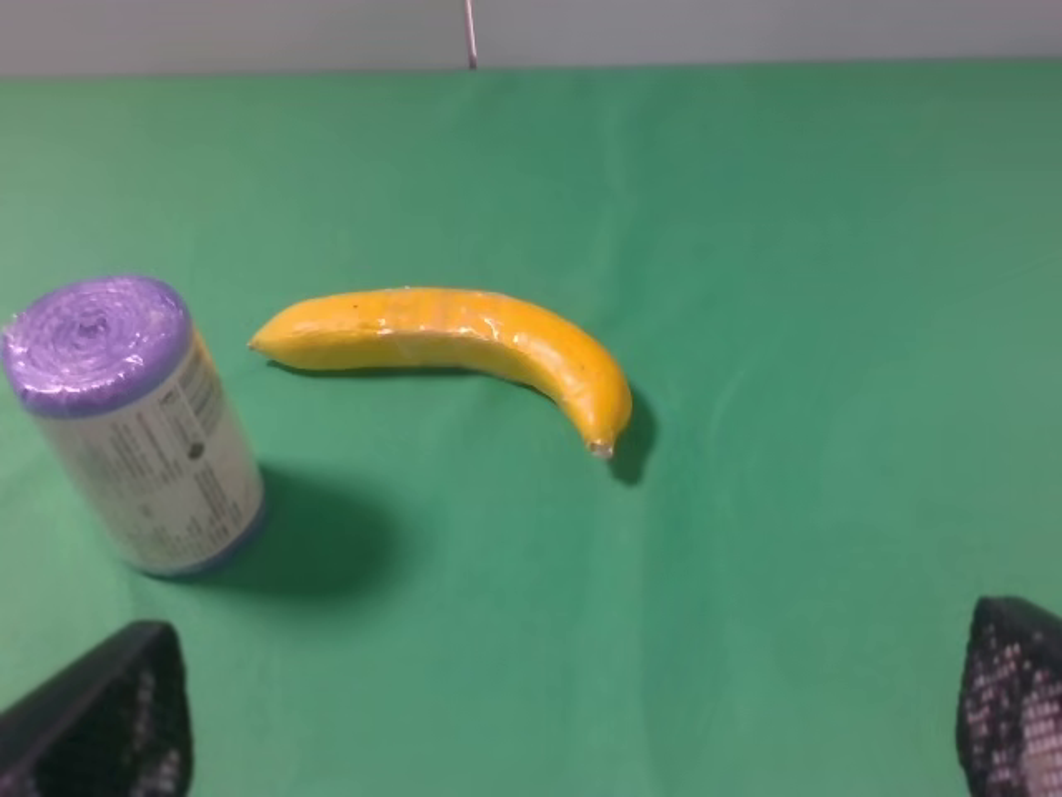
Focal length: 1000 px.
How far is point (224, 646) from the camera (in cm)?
38.8
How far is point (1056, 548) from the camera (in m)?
0.41
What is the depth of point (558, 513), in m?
0.42
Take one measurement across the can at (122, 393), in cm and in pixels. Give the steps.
True size ≈ 12.0 cm
Edge pixels: (68, 285), (208, 565)
Apparent size = √((208 − 68)² + (565 − 285)²) = 313 px
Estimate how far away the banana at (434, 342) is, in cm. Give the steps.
True size ≈ 16.5 cm
Edge pixels: (297, 303), (631, 399)
Apparent size = √((631 − 297)² + (399 − 303)²) = 348 px
Depth = focal length × true size / apparent size = 1000 × 16.5 / 348 = 47.4 cm
